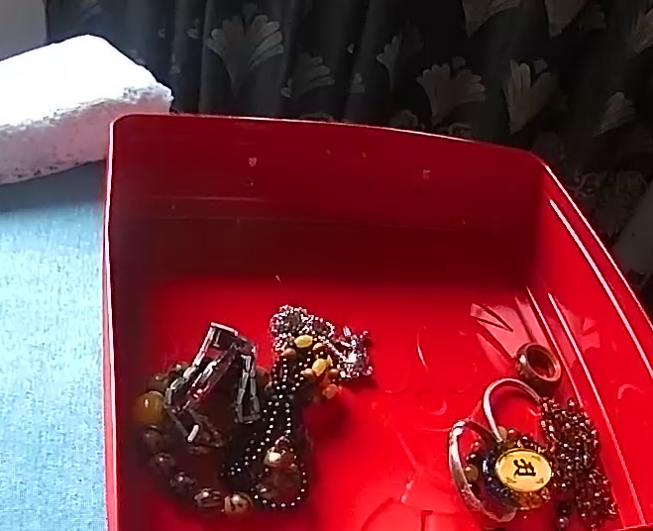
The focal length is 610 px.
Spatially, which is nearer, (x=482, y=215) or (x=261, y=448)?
(x=261, y=448)

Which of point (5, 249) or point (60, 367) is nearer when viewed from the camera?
point (60, 367)

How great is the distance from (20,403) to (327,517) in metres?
0.14

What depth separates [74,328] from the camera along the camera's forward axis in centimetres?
25.9

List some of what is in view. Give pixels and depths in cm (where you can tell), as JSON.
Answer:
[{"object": "brown ring", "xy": [540, 364]}, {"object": "red tin box", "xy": [360, 175], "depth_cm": 34.1}]

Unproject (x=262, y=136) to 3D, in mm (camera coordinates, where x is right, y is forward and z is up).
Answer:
(-30, 307, 66)

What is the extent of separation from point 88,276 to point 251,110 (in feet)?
2.23

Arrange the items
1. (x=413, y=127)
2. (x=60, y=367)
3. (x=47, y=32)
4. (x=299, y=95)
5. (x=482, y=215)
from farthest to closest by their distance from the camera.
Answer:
1. (x=413, y=127)
2. (x=299, y=95)
3. (x=47, y=32)
4. (x=482, y=215)
5. (x=60, y=367)

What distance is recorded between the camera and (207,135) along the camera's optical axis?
29.7cm

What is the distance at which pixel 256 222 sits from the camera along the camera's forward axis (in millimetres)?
342

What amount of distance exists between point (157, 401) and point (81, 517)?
0.180 ft

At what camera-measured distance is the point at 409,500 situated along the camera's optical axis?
0.24 meters

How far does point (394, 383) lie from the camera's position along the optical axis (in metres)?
0.28

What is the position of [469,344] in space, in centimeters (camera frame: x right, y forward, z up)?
(7.7, 31.9, -3.8)

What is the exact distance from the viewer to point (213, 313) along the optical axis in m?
0.29

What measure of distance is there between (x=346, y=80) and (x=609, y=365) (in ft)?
2.48

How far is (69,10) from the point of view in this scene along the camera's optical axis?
32.17 inches

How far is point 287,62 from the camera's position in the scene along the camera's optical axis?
869 mm
